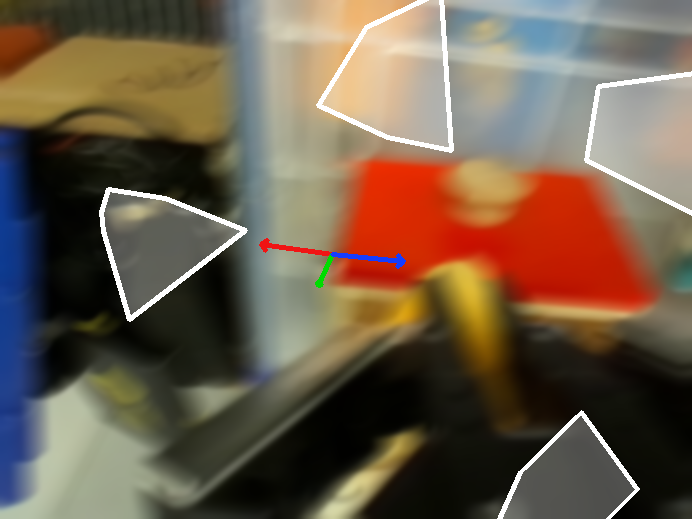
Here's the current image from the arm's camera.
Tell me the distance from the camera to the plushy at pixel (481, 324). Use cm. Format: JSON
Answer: {"answer_cm": 14.3}
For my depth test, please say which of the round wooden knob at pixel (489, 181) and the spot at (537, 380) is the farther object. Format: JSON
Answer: {"answer": "round wooden knob at pixel (489, 181)"}
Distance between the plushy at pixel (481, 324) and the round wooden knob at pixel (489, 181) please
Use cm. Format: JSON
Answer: {"answer_cm": 8.4}
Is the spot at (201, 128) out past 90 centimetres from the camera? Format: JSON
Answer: {"answer": false}
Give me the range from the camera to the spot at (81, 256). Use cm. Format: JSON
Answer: {"answer_cm": 49.6}
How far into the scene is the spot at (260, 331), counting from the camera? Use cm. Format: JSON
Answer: {"answer_cm": 38.6}
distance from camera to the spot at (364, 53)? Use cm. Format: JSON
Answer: {"answer_cm": 24.3}
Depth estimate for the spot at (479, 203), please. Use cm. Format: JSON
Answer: {"answer_cm": 21.6}
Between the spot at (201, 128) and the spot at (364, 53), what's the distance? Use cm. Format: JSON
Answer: {"answer_cm": 23.9}
